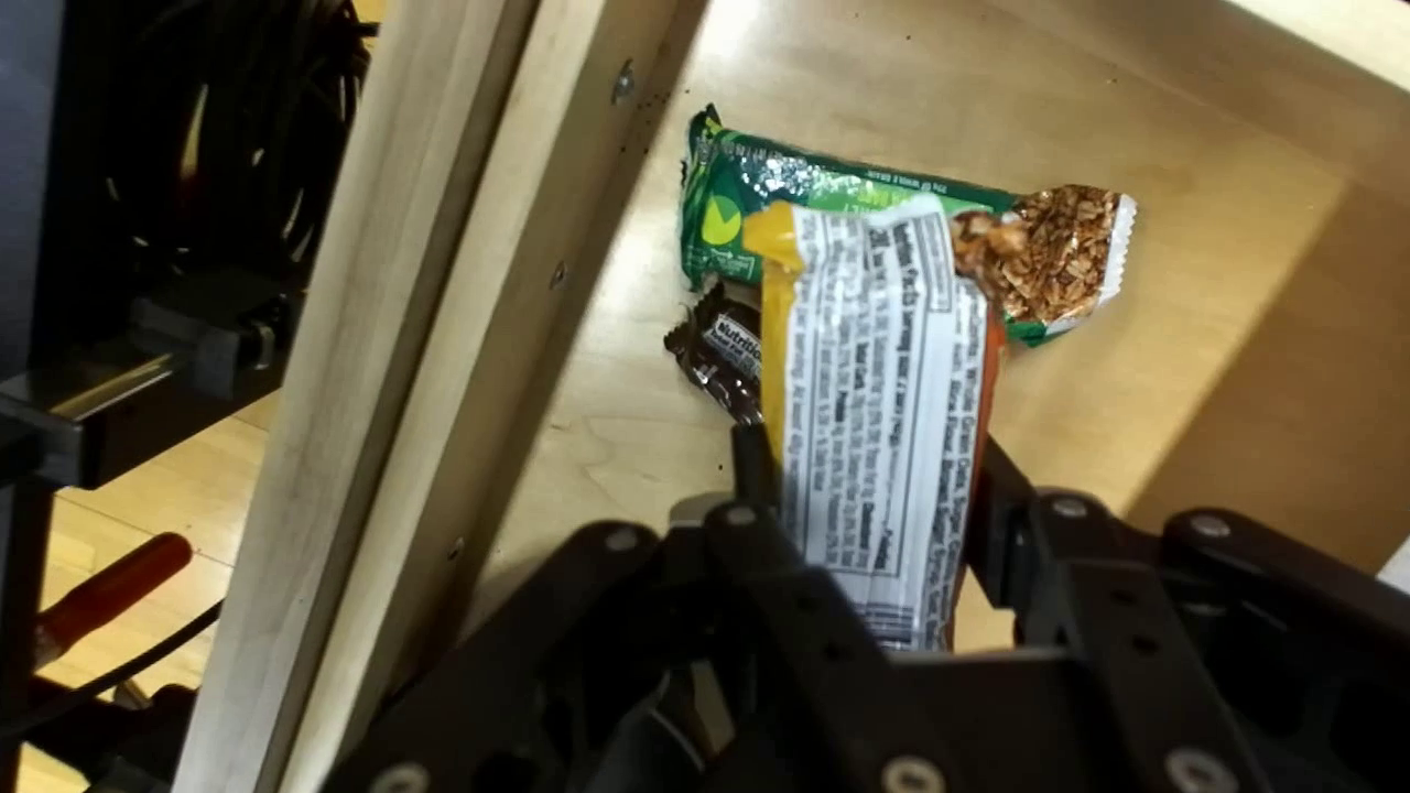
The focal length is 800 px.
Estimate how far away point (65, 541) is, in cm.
117.4
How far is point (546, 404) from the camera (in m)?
0.284
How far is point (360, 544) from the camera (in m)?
0.199
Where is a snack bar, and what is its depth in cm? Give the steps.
Location: (877, 423)
Edges: (772, 436), (980, 416)
Size in the image = √((980 − 772)² + (436 − 416)²) = 209 px
Real size ≈ 3.7 cm
Depth = focal length × real size / size in the image = 800 × 3.7 / 209 = 14.2 cm
